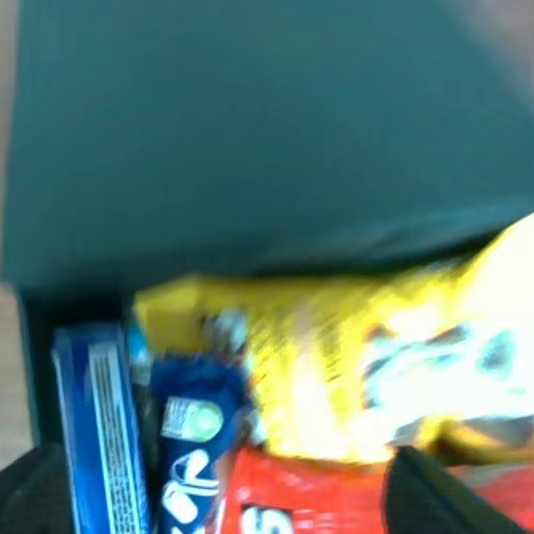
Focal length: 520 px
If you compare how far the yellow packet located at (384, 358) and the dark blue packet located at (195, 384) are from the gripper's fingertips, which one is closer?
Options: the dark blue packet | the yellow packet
the dark blue packet
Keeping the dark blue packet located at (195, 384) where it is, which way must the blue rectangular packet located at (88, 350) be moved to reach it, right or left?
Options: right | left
right
